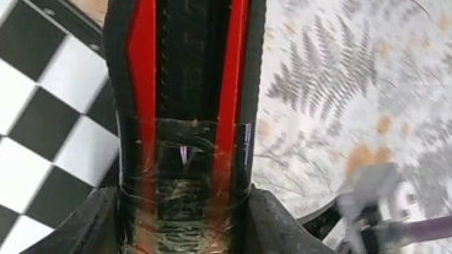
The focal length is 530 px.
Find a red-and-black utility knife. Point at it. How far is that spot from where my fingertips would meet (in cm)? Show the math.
Where the fingertips would meet: at (187, 201), depth ≈ 14.9 cm
Red-and-black utility knife: at (186, 6), depth ≈ 11.0 cm
Forward = object depth - fingertip depth = 11.0 - 14.9 = -3.9 cm
Right of the fingertips ≈ 0.0 cm
Down from the fingertips ≈ -4.5 cm
Distance = √(forward² + right² + down²) = √((-3.9)² + 0.0² + (-4.5)²) = 6.0 cm
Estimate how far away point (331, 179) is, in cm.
53.4
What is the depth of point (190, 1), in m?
0.11
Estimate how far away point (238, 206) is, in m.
0.13
